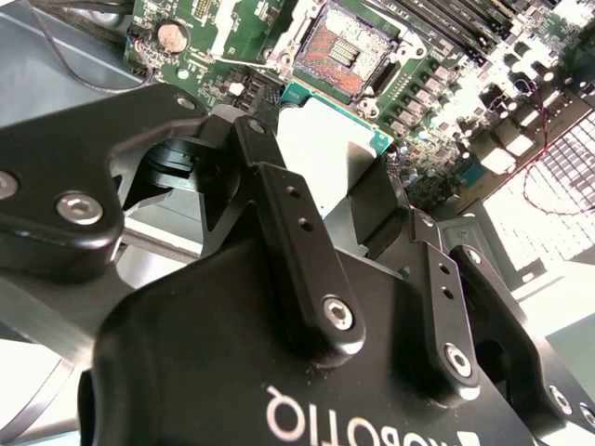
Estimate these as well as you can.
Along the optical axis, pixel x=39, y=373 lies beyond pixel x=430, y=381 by 0.209 m.
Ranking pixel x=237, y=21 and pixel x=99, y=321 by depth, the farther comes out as pixel x=237, y=21.
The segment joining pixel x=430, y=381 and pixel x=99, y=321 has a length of 0.065 m.
